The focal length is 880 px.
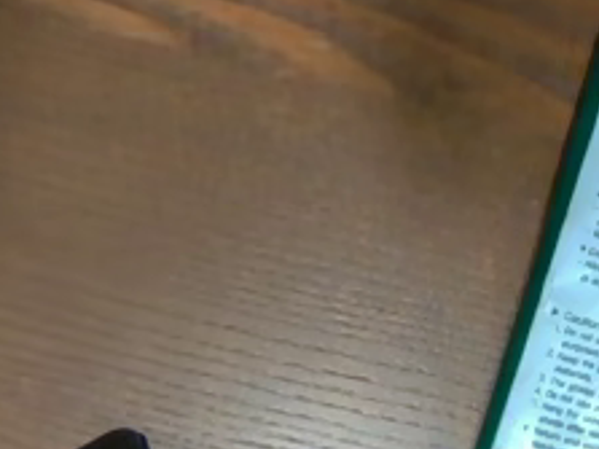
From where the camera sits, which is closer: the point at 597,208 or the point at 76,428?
the point at 597,208

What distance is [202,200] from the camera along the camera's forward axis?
257 millimetres

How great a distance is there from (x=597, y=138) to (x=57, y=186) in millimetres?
150

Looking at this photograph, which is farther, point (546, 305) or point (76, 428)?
point (76, 428)

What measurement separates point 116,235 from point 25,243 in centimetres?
2.5

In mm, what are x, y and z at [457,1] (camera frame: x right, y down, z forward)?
(45, -63, 242)

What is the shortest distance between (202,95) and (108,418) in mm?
93

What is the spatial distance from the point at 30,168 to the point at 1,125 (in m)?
0.015

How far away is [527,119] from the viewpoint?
239 mm

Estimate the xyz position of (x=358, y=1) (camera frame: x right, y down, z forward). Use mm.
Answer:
(17, -63, 248)

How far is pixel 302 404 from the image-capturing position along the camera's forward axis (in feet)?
0.831

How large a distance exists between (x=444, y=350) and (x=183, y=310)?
73 millimetres

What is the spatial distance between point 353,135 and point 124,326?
0.270 feet

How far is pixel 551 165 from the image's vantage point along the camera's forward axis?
238 mm

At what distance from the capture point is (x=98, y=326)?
26.3 centimetres

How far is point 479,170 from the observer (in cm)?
24.2

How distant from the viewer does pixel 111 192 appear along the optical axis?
26.2 cm

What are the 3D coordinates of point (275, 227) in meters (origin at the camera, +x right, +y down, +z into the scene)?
(-0.006, 0.001, 0.253)

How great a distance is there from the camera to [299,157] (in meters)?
0.252

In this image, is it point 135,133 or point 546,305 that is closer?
point 546,305

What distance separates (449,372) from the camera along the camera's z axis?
245 millimetres
